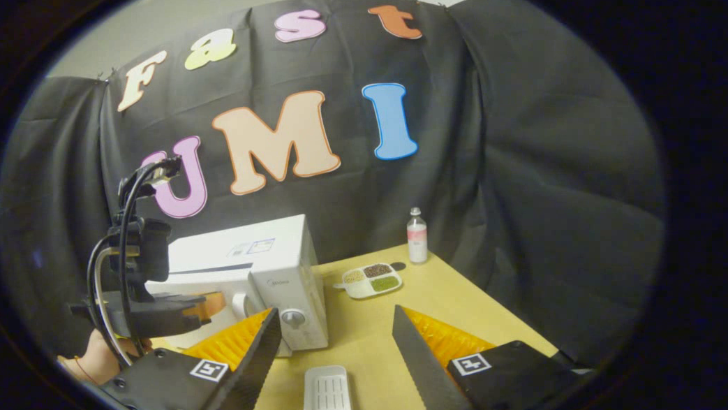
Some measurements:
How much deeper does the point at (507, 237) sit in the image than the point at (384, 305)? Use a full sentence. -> The depth gap between the point at (384, 305) and the farther point at (507, 237) is 304 mm.
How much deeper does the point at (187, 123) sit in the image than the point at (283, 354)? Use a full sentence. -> The depth gap between the point at (283, 354) and the farther point at (187, 123) is 192 mm.
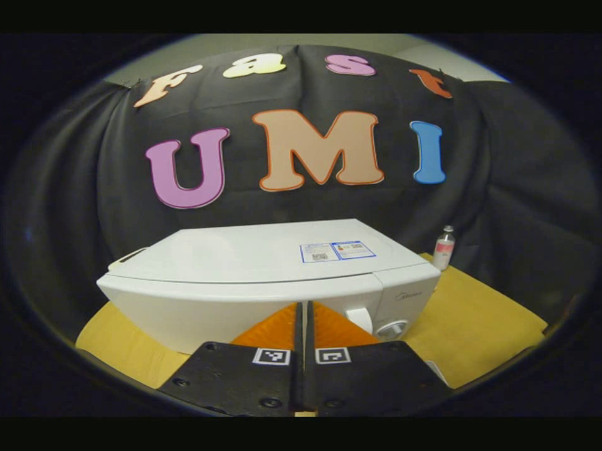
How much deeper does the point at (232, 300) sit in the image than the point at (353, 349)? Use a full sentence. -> The depth gap between the point at (353, 349) and the farther point at (232, 300) is 73 mm.
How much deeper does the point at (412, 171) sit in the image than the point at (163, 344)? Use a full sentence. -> The depth gap between the point at (163, 344) and the farther point at (412, 171) is 325 mm.
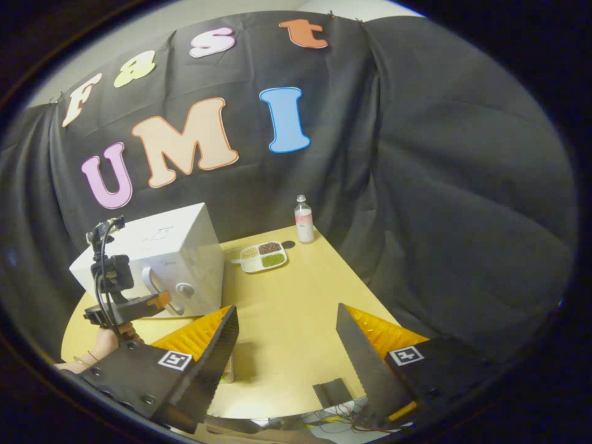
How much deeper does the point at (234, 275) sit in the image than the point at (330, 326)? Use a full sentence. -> The depth gap between the point at (330, 326) and the farther point at (234, 275) is 217 mm.
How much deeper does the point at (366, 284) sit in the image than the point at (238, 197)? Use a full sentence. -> The depth gap between the point at (238, 197) and the farther point at (366, 284) is 389 mm.
